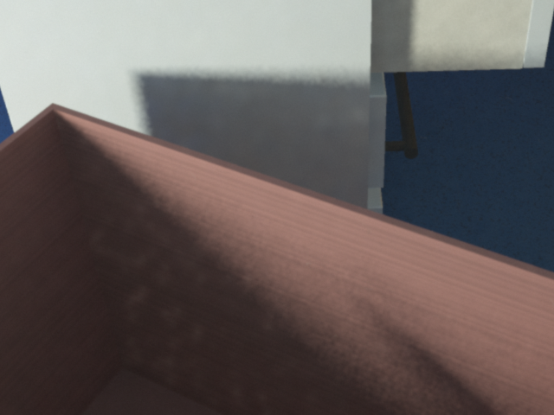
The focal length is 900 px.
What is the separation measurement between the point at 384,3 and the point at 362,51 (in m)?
0.031

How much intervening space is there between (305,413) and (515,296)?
191mm

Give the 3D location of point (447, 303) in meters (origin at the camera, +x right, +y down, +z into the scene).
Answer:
(0.078, 0.044, 0.409)

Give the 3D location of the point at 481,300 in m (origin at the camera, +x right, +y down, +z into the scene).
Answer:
(0.091, 0.041, 0.396)

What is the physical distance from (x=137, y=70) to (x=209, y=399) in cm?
21.8

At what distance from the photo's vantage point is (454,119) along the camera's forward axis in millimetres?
816

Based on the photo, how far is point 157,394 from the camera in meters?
0.602

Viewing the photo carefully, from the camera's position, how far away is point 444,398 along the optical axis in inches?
17.87

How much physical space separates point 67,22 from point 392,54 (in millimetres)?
183

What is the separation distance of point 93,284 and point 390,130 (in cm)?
35.1

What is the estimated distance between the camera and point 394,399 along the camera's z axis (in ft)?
1.566

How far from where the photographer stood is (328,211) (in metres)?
0.413

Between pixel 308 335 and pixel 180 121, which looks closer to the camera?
pixel 308 335

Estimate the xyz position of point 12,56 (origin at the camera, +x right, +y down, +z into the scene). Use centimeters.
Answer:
(-14.7, -8.4, 50.5)

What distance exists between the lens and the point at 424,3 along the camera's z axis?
0.501 m

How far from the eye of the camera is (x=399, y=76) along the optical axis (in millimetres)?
771

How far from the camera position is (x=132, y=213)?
0.498m

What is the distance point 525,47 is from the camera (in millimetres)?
519

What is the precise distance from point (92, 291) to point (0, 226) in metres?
0.104

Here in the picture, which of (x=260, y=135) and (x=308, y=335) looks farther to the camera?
(x=260, y=135)
